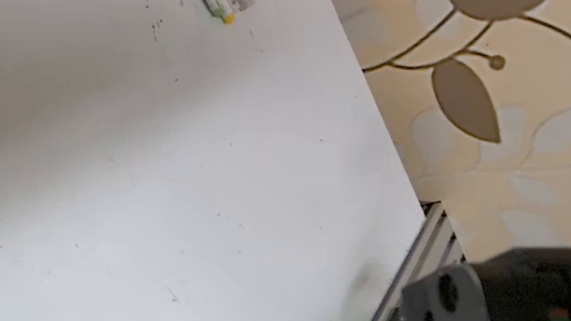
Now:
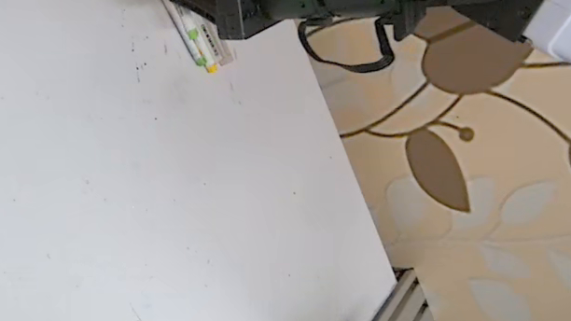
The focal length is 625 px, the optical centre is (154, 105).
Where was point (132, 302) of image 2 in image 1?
[167, 281]
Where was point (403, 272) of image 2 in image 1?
[431, 206]
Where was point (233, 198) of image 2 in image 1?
[261, 154]
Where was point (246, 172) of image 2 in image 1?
[272, 124]
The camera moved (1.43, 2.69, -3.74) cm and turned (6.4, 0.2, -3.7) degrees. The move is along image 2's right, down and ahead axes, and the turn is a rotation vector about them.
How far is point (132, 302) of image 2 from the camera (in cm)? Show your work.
Same point in image 1: (167, 281)
Lens distortion: small, but non-square pixels can throw off triangulation
Depth by eye ≈ 45.4 cm
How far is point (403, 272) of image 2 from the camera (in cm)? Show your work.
Same point in image 1: (431, 206)
Lens distortion: small, but non-square pixels can throw off triangulation
Depth by eye ≈ 82.8 cm
